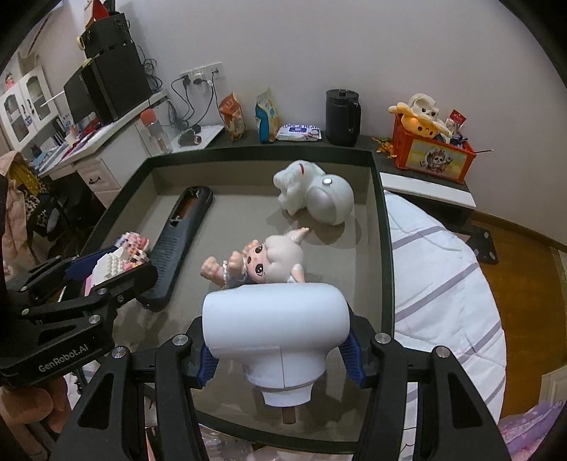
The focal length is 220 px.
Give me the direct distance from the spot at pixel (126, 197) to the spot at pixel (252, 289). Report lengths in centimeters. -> 23.3 cm
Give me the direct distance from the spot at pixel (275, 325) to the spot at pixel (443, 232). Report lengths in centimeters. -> 21.4 cm
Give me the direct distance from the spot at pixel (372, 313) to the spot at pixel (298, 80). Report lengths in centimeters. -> 94.9 cm
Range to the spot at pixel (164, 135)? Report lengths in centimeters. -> 83.9 cm
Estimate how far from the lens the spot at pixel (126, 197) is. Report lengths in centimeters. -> 21.6 cm
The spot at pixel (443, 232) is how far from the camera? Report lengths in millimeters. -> 186 mm
